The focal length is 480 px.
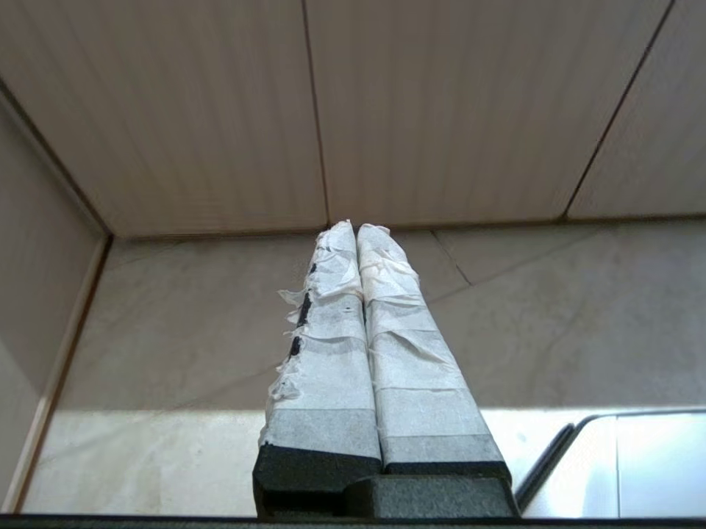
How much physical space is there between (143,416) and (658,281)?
0.889 meters

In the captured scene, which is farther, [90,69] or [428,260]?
[428,260]

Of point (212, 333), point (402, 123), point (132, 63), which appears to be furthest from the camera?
point (212, 333)

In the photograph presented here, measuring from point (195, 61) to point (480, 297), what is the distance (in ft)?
1.903

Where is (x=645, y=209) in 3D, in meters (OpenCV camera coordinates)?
(0.502, -0.094, 0.865)

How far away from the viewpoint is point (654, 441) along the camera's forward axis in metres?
0.497

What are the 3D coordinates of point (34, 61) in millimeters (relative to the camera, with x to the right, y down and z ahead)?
(-395, -253, 565)

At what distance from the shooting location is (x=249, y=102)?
647mm

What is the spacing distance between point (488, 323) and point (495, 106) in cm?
34.9

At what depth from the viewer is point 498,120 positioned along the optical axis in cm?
69.4

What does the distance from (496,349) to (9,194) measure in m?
0.775

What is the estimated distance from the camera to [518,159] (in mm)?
758

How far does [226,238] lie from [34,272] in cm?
33.7

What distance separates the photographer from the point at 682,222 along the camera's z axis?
920 mm

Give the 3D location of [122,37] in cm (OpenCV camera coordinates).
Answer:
(-27.5, -27.2, 55.3)

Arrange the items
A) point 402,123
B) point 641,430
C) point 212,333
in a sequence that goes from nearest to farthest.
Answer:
point 641,430
point 402,123
point 212,333

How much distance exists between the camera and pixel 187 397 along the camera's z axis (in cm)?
75.4

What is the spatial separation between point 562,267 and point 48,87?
0.850 meters

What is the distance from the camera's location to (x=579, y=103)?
0.676m

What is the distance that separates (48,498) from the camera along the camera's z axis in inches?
26.70

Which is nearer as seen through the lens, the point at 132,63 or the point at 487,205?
the point at 132,63

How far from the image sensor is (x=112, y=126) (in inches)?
25.91

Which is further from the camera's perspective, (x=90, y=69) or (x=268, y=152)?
(x=268, y=152)
